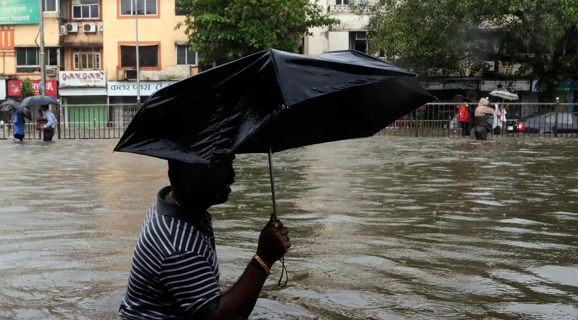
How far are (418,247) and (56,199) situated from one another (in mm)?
4982

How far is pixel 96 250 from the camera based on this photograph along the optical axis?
613cm

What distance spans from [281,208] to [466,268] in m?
3.39

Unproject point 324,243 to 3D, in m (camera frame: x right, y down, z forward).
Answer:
(0.28, 0.66, 6.39)

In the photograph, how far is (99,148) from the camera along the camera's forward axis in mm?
22567

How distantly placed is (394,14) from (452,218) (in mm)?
30379

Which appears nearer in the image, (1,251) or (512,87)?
(1,251)

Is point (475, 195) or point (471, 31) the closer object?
point (475, 195)

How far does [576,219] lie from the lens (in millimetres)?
7763

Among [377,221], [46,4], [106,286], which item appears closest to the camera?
[106,286]

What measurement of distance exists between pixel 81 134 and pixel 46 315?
27103 millimetres

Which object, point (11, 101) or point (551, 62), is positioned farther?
point (551, 62)

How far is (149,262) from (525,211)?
18.6ft

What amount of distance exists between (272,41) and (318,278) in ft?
116

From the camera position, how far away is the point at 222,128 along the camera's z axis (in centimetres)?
337

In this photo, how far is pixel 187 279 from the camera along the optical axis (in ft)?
11.5

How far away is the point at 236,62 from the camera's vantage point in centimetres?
334

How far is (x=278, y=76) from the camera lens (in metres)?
3.18

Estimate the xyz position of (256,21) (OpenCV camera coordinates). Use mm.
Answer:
(-1605, -6689, 39319)

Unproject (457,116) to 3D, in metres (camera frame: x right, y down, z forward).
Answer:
(6.08, -1.58, 29.71)

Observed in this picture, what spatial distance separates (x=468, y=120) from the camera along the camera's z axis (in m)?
29.0

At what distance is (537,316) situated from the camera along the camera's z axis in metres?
4.17

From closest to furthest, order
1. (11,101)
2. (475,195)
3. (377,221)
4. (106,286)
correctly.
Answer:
(106,286), (377,221), (475,195), (11,101)
